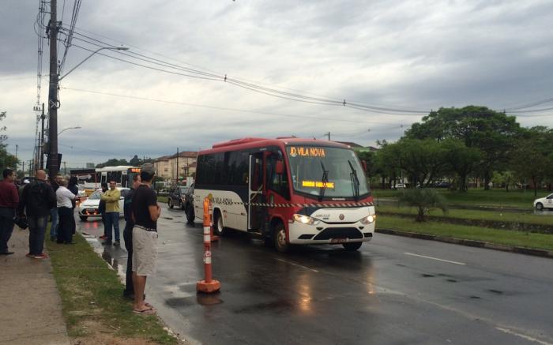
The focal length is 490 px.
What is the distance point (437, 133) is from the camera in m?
64.6

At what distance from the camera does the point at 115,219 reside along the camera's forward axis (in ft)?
46.2

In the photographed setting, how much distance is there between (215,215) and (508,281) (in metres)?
10.3

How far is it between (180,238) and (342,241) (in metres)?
5.85

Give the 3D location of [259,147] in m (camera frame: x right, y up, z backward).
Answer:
(-0.49, 0.73, -14.02)

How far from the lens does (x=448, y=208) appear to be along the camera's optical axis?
21.1 meters

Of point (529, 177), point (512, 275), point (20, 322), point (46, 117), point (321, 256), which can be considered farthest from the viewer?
point (529, 177)

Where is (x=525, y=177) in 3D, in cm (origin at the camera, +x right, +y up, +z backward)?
(2626, -50, -5116)

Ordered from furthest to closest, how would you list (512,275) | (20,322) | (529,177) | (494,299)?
(529,177)
(512,275)
(494,299)
(20,322)

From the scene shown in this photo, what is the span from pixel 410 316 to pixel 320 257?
17.4 ft

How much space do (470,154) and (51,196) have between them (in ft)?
166

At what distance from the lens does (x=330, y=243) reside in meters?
11.9

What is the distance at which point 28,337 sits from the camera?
5.14m

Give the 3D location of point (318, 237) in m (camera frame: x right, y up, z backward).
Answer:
(1.01, -1.55, -11.63)

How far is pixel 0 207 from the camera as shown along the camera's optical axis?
1052 centimetres

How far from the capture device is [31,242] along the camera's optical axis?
10570 mm

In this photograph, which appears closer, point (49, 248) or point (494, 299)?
point (494, 299)

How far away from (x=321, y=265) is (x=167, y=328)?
534 cm

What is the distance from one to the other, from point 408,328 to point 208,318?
257cm

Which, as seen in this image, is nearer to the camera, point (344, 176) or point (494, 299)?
point (494, 299)

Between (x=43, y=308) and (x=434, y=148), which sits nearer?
(x=43, y=308)

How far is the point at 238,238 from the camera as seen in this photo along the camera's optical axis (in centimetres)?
1614

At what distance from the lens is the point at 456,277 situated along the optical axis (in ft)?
30.7
